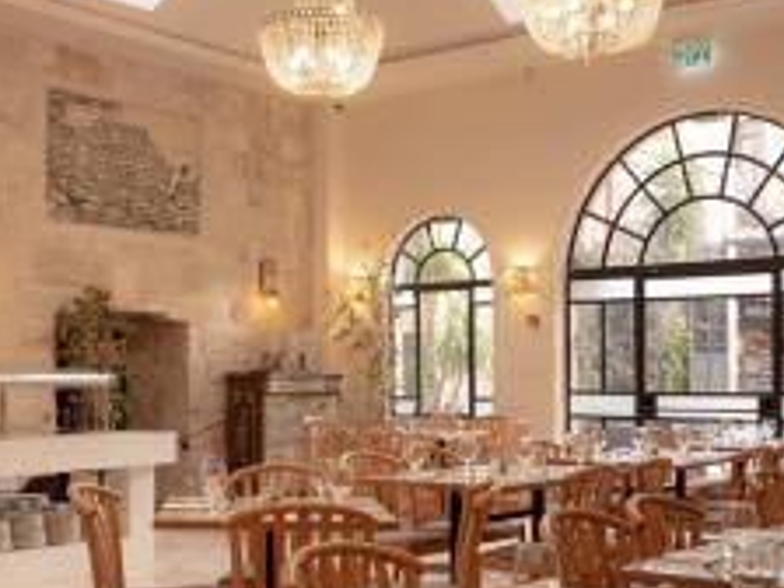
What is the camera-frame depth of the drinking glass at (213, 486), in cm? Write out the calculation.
Opposite edges: (213, 453), (215, 512)
Physical size parallel to the image plane ≈ 25.8 cm
Size in the image = √((215 - 213)² + (512 - 453)²) = 59 px
Focal length ≈ 1280 px
Distance = focal length × physical size / size in the image = 1280 × 25.8 / 59 = 559.7 cm
